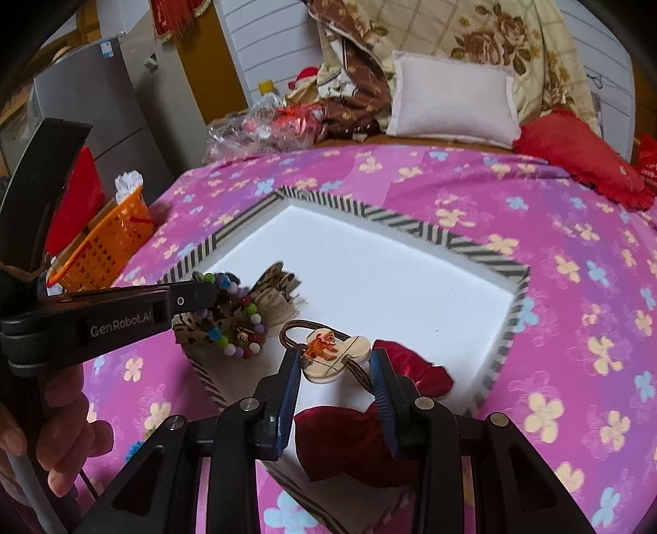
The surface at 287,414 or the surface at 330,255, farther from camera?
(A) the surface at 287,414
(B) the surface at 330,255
B
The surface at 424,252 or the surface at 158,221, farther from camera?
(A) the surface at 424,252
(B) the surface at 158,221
B
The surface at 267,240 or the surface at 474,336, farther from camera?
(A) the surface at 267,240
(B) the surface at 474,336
A
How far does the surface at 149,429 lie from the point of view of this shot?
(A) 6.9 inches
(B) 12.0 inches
A
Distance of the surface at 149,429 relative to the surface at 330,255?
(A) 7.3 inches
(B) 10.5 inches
B
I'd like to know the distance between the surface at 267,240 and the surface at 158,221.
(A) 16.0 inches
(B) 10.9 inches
A
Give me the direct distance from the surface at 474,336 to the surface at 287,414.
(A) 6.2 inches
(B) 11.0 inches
A
